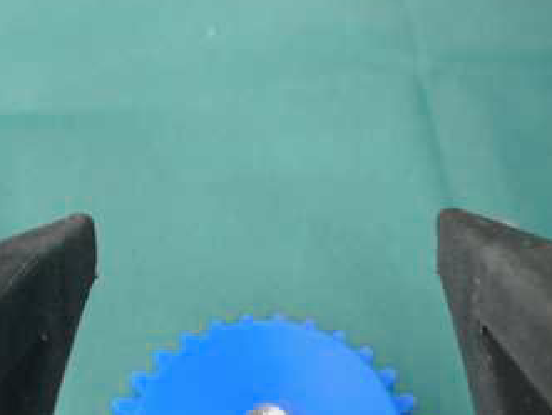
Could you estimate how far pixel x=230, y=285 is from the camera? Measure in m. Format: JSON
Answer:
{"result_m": 0.357}
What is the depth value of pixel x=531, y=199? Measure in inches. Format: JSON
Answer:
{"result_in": 14.8}
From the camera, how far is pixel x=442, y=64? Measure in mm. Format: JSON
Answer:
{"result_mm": 410}
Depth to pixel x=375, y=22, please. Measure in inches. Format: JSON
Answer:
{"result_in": 16.6}
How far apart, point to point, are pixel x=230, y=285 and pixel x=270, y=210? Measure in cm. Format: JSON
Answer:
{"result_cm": 3.2}
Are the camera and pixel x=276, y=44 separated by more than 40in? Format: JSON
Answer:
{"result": false}
